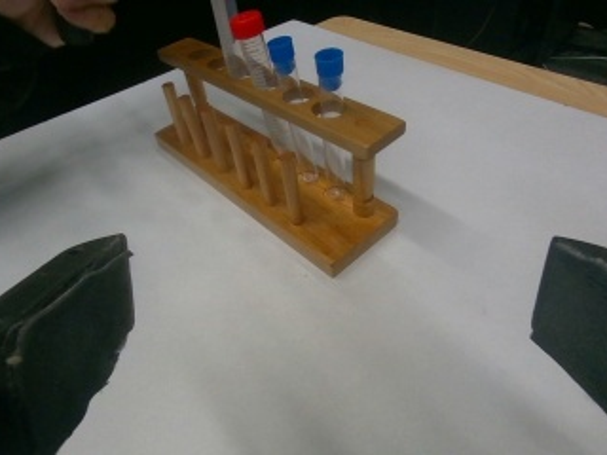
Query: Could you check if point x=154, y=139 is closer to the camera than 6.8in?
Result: No
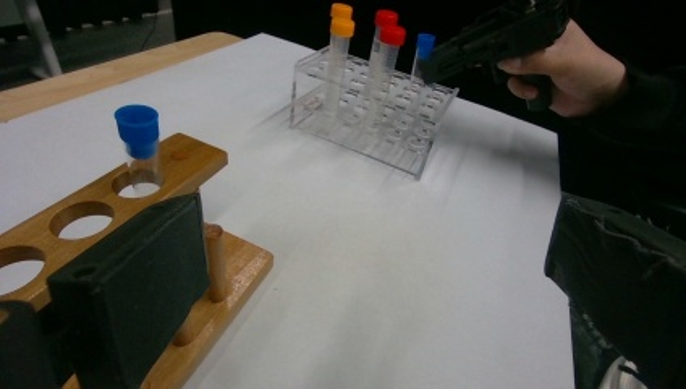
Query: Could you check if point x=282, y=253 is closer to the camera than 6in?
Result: No
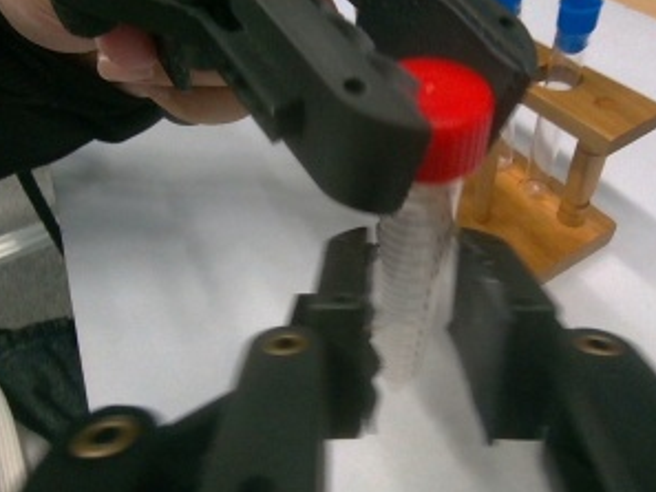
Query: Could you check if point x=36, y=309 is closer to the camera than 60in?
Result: Yes
